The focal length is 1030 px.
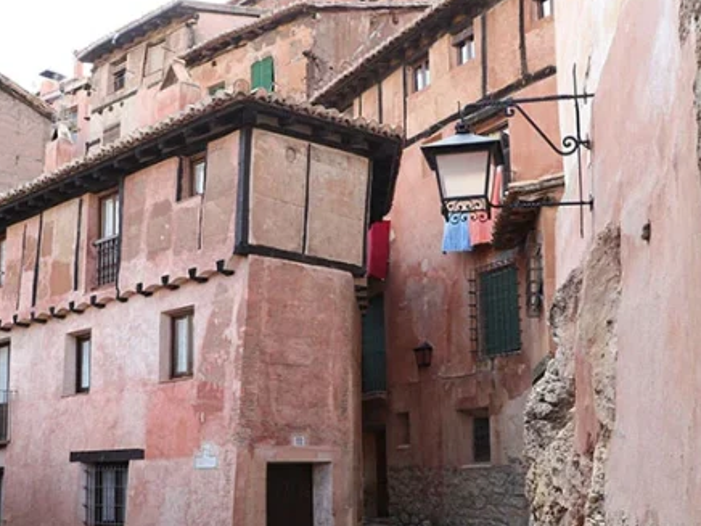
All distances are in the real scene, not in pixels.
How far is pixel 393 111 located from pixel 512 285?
19.7 ft

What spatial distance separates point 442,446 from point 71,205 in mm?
9774

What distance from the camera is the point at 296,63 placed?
30453 mm

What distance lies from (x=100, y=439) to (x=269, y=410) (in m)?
3.89

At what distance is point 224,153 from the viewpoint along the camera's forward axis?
647 inches

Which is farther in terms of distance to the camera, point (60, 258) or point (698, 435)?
point (60, 258)

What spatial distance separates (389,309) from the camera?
2590 cm

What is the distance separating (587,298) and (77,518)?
1372 cm

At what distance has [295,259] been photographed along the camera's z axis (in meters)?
16.3

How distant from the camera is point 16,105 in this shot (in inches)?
1293

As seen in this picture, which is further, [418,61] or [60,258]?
[418,61]

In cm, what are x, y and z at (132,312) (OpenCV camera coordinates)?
(-376, 86, 1751)

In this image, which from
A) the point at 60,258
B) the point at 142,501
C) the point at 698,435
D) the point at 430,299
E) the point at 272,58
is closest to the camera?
the point at 698,435

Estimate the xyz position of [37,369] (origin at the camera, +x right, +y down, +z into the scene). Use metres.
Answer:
(-6.10, 2.06, 19.65)

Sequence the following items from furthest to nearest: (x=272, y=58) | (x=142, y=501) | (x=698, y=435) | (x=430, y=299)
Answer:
(x=272, y=58) → (x=430, y=299) → (x=142, y=501) → (x=698, y=435)

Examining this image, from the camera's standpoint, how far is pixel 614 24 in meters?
5.99

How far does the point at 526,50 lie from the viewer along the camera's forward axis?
68.7ft

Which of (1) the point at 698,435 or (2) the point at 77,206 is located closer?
(1) the point at 698,435

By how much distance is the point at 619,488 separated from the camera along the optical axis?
520 cm

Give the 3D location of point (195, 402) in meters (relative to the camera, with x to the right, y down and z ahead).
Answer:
(-2.43, 2.19, 15.85)

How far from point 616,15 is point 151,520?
12.5 m

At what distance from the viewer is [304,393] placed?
16.1m

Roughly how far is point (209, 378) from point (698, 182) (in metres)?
12.8
